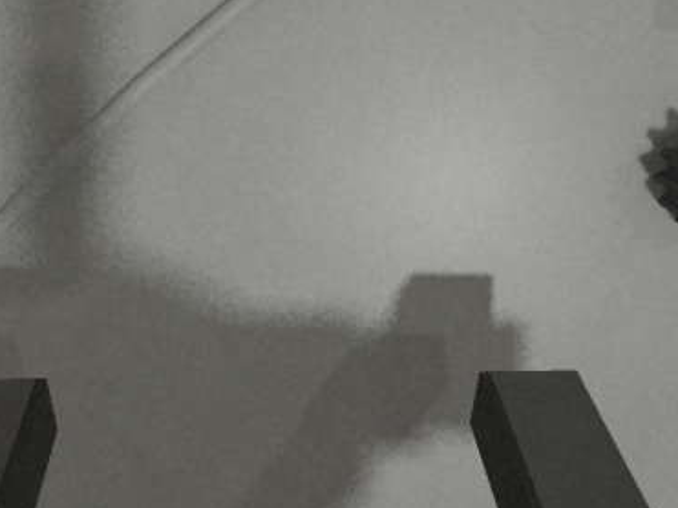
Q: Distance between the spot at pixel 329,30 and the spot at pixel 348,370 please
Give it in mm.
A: 62 mm
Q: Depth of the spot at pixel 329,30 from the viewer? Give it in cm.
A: 12.1 cm
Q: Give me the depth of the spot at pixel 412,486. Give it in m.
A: 0.147 m
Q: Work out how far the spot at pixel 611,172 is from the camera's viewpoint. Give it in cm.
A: 13.0 cm
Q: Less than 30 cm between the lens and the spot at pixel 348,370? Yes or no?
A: yes
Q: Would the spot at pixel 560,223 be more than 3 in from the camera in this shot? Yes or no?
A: yes
